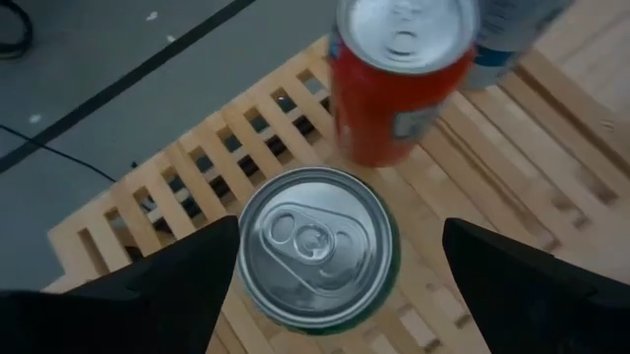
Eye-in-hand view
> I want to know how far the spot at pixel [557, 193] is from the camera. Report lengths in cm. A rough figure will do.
approx. 23 cm
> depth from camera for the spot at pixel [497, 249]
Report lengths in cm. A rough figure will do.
approx. 8 cm
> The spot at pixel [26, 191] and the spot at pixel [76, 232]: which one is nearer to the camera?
the spot at pixel [76, 232]
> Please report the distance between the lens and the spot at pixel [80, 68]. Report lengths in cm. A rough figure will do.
approx. 147 cm
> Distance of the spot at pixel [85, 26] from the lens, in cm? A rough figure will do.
approx. 152 cm
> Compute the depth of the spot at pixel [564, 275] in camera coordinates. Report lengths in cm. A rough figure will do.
approx. 7 cm
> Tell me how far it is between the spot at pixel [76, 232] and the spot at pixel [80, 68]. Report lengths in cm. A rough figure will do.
approx. 163 cm
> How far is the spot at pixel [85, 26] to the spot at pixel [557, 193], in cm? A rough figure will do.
approx. 198 cm
